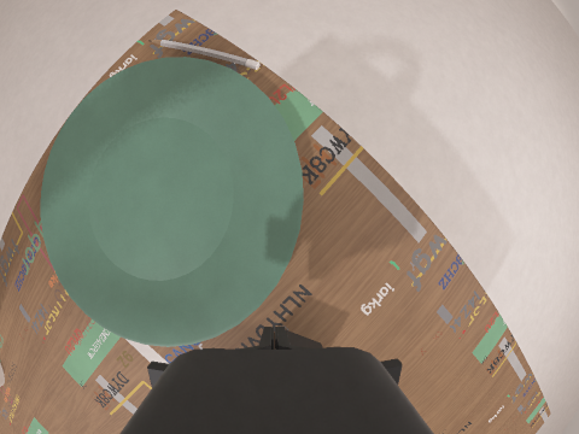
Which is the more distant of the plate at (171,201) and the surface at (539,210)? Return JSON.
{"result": "surface at (539,210)"}
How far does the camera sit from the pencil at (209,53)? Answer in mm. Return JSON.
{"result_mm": 179}
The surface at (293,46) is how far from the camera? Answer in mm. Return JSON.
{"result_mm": 911}
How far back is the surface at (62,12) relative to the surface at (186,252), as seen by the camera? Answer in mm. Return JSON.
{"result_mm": 632}
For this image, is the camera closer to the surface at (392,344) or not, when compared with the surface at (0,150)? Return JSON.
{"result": true}
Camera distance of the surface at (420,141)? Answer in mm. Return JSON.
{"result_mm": 944}
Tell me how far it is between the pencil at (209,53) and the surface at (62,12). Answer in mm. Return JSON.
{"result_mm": 1866}
